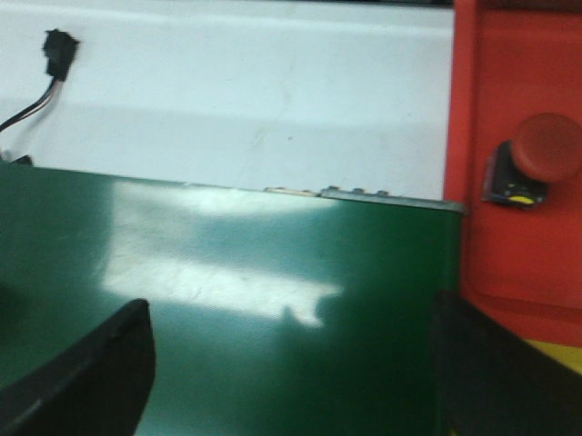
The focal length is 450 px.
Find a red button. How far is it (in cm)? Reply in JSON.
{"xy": [546, 144], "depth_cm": 23.4}
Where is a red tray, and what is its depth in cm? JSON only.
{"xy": [518, 56], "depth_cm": 32.6}
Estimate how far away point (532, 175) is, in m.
0.234
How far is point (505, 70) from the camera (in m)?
0.325
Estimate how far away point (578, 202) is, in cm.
29.6
